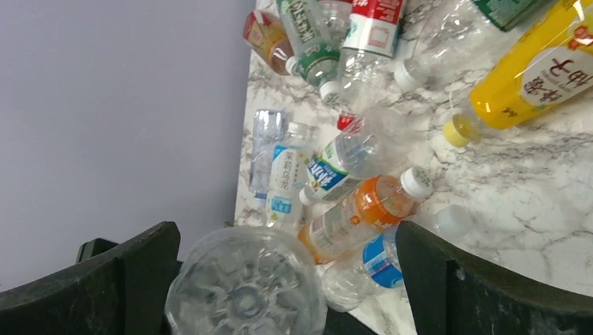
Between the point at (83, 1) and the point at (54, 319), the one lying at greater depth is the point at (83, 1).
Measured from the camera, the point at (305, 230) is 52.0 centimeters away.
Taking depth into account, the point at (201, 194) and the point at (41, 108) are 35.2 centimeters apart.
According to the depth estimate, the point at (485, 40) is 36.7 centimeters from the camera.
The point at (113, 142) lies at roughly 76.1 centimeters from the camera.
